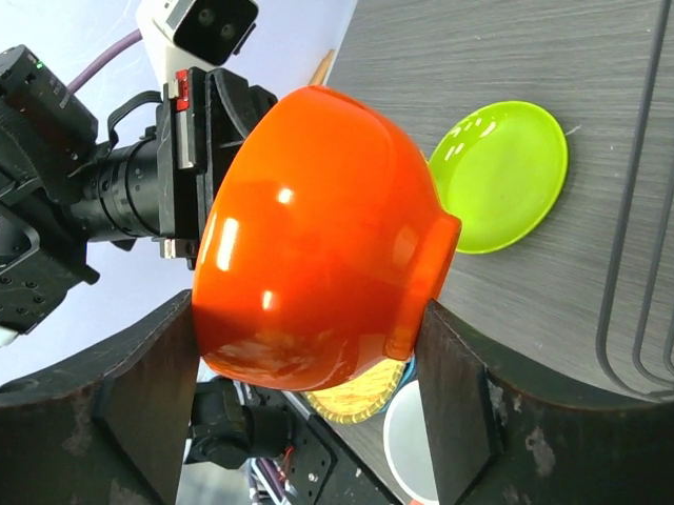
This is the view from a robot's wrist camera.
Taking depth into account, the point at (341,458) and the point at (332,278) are 44.2 cm apart.
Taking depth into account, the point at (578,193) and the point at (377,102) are 31.6 cm apart.
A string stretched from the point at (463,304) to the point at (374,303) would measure 33.3 cm.
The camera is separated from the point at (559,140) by 39.3 cm.
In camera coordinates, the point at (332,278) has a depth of 12.2 cm.
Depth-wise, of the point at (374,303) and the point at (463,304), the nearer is the point at (374,303).
